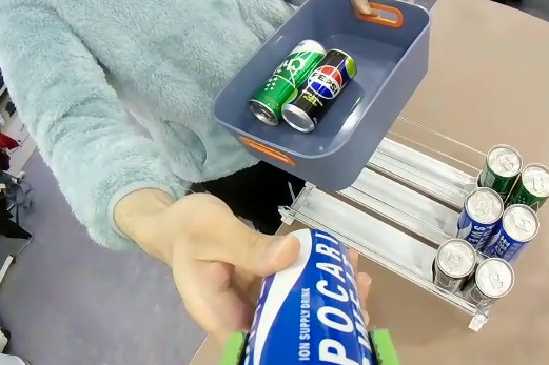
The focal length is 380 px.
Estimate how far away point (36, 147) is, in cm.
241.2
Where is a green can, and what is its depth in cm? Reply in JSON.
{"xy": [295, 68], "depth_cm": 48.1}
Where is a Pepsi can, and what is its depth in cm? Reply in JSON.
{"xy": [307, 105], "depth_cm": 45.7}
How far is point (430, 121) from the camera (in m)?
0.677
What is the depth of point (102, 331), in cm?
167.6
